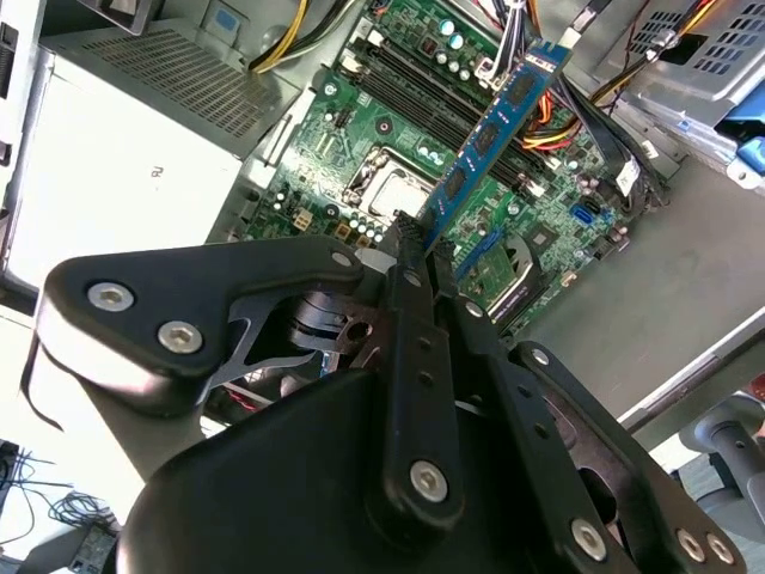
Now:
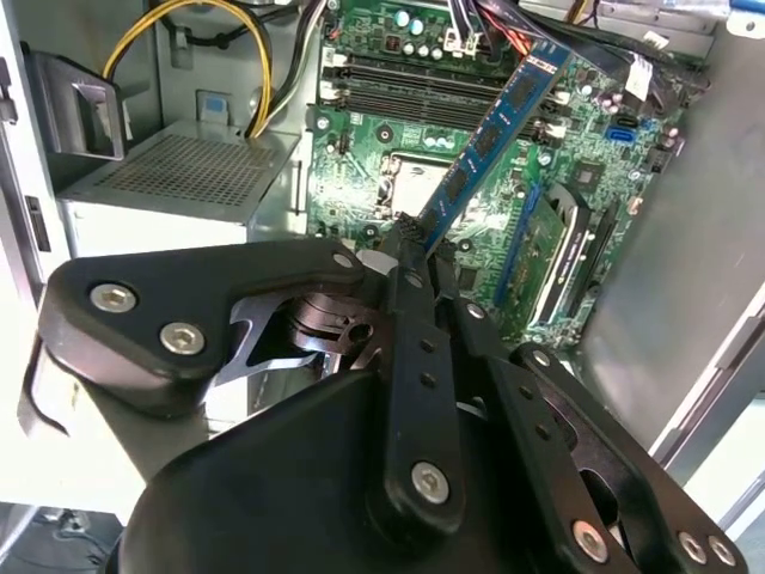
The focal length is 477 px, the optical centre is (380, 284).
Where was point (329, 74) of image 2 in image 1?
[358, 46]
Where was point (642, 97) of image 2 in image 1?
[625, 193]
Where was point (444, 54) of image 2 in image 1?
[470, 78]
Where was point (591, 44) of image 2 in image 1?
[604, 130]
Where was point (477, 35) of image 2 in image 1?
[510, 76]
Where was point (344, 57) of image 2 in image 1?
[381, 37]
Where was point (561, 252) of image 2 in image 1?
[503, 298]
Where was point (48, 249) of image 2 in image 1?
[3, 97]
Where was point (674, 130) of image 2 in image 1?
[624, 229]
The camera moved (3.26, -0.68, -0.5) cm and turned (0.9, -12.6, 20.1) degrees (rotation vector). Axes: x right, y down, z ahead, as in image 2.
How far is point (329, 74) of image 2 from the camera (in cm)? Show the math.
Match in image 1: (358, 46)
Lens distortion: small
With the camera's turn undone = (358, 46) rotated by (-0.9, 12.6, -20.1) degrees = (382, 60)
Disparity in x = 382 - 329 = 53 px
Pixels from centre = 382 - 380 = 2 px
Depth = (focal length × move right - pixels from centre × move ahead) / disparity = (477 × 3.26 - 2 × (-0.5)) / 53 = (1555.02 - (-1)) / 53 = 1556.02 / 53 = 29.4 cm
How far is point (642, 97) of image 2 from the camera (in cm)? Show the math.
Match in image 1: (625, 193)
Lens distortion: small
With the camera's turn undone = (625, 193) rotated by (-0.9, 12.6, -20.1) degrees = (718, 79)
Disparity in x = 718 - 642 = 76 px
Pixels from centre = 718 - 380 = 338 px
Depth = (focal length × move right - pixels from centre × move ahead) / disparity = (477 × 3.26 - 338 × (-0.5)) / 76 = (1555.02 - (-169)) / 76 = 1724.02 / 76 = 22.7 cm
